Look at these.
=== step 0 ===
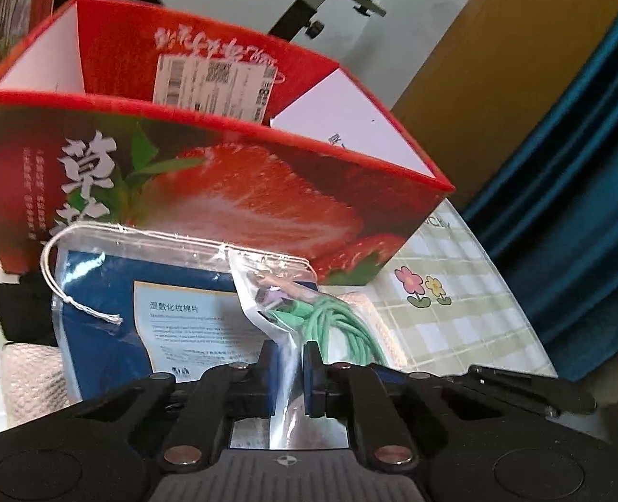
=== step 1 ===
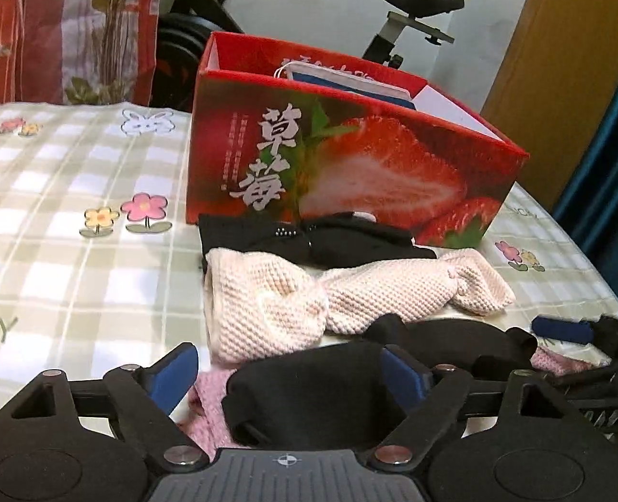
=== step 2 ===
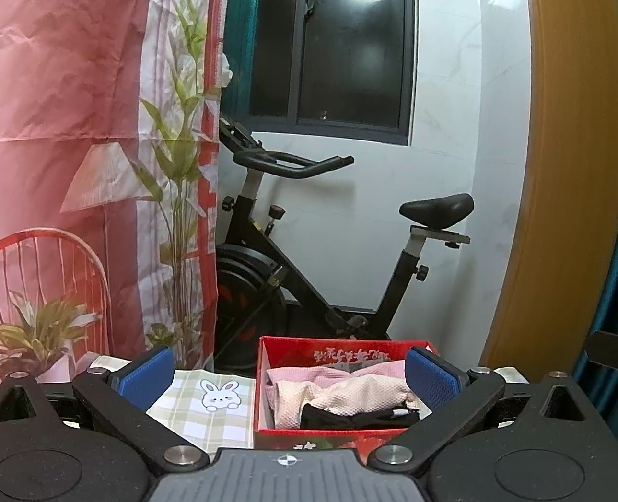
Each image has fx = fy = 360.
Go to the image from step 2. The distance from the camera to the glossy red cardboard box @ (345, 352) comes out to 23.9 in.
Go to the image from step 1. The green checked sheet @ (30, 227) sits 9.1 in from the camera.
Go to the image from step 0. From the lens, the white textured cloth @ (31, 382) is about 4.5 in away.
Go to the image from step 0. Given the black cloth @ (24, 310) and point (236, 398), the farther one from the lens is the black cloth @ (24, 310).
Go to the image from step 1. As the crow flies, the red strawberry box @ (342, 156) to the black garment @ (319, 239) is 2.6 in.
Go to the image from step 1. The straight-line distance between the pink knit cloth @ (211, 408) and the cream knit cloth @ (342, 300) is 4.3 in.
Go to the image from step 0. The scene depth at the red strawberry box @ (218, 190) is 7.4 in.
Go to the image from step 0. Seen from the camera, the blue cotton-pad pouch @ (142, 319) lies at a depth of 6.6 in.
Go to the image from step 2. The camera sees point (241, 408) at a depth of 23.0 in.
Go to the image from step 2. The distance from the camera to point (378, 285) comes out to 58.7 in.
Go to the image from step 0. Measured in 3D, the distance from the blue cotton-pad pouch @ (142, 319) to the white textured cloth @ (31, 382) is 2.7 in.
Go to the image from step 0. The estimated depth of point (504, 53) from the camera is 22.6 in.
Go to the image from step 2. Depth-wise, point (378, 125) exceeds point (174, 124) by 26.0 in.
